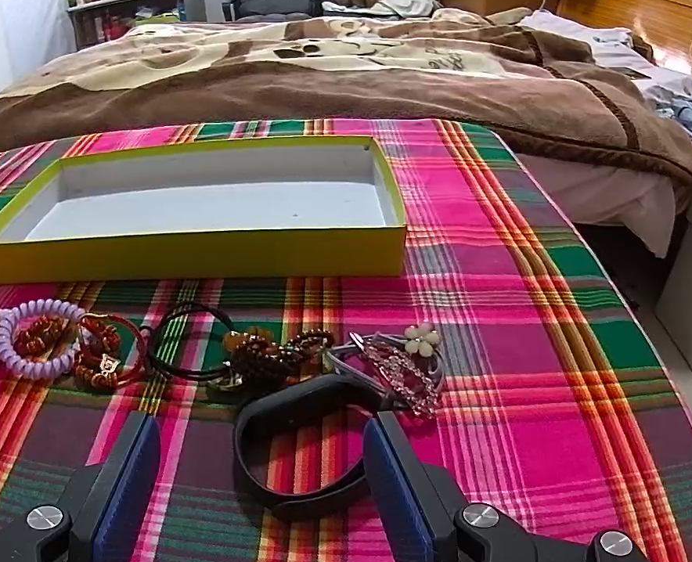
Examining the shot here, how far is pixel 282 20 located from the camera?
7.324 feet

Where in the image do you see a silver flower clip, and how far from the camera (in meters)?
(399, 365), 0.209 meters

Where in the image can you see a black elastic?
(184, 341)

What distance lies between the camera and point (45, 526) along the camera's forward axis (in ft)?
0.204

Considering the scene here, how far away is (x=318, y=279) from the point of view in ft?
0.907

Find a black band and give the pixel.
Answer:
[309,502]

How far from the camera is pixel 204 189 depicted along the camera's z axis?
369 millimetres

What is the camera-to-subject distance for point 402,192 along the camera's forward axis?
372 mm

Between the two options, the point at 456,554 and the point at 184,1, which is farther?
the point at 184,1

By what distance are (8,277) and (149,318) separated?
117mm

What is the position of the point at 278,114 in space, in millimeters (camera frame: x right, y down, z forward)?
(-110, -290, 799)

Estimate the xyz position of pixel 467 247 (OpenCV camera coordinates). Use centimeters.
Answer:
(8.0, -2.2, 30.7)

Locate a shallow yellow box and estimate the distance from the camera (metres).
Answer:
(192, 255), 0.261 metres

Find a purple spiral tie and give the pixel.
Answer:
(35,366)

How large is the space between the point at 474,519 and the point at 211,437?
0.136 meters

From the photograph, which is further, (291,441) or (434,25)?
(434,25)

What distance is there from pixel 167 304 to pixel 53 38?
2654 millimetres

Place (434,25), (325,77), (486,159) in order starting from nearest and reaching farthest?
(486,159)
(325,77)
(434,25)

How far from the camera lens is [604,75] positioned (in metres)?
1.086

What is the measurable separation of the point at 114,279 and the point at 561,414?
0.258 meters

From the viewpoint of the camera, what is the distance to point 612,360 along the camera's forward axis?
22.8 centimetres

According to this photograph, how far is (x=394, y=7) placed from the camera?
2.401m
